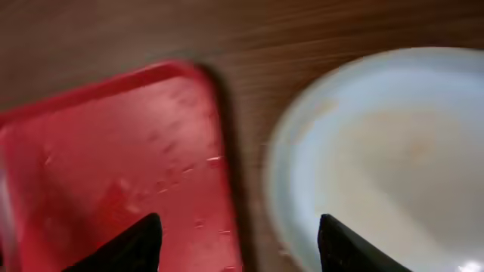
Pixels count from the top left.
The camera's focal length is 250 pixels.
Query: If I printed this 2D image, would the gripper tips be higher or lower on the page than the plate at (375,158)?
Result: lower
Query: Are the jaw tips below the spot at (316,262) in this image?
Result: no
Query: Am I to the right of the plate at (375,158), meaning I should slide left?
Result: no
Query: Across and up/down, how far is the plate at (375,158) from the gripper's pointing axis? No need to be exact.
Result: right: 10 centimetres, down: 2 centimetres
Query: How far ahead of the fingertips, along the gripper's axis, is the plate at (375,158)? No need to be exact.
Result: 9 centimetres
